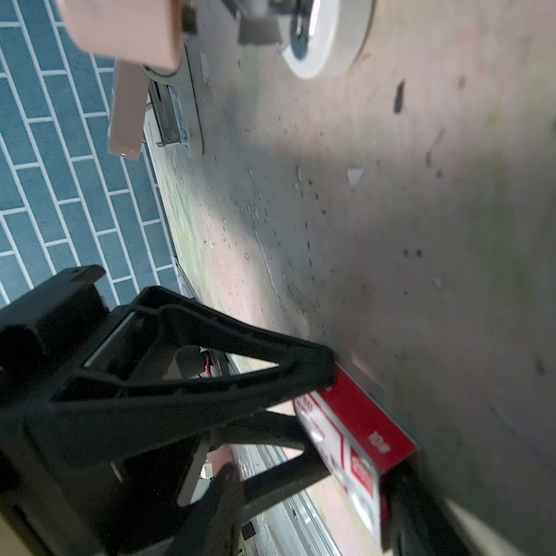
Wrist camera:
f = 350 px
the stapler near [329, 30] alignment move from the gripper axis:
Right: 0.5 cm, up: 9.7 cm.
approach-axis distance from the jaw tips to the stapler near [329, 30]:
1.4 cm.
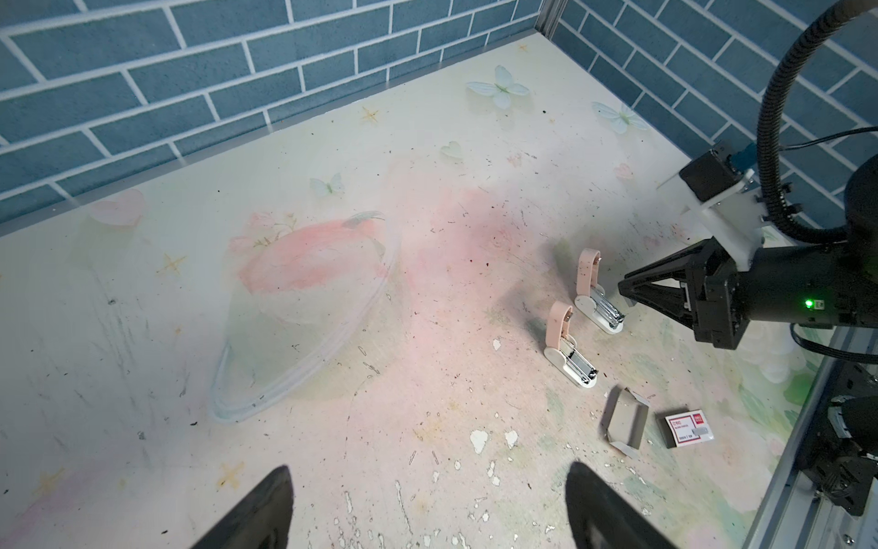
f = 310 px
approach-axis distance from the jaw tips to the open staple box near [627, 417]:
19.3 cm.
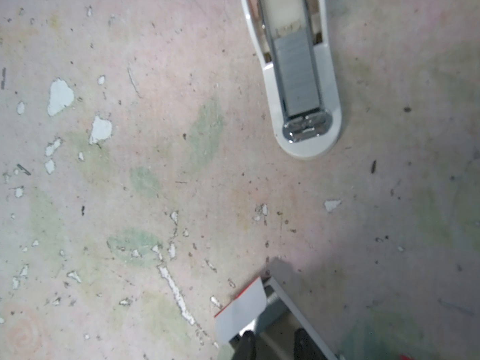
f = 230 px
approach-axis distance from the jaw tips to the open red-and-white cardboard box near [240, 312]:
1.0 cm.
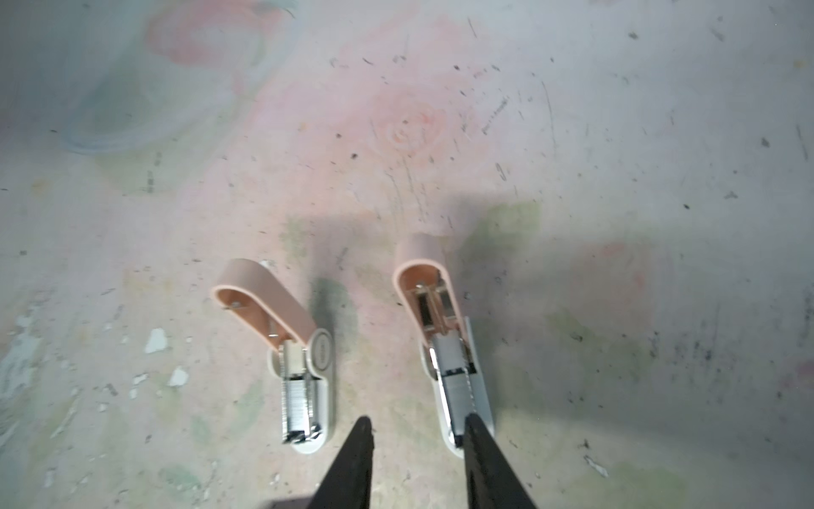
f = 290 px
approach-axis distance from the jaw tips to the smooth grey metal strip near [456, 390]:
4.1 cm.
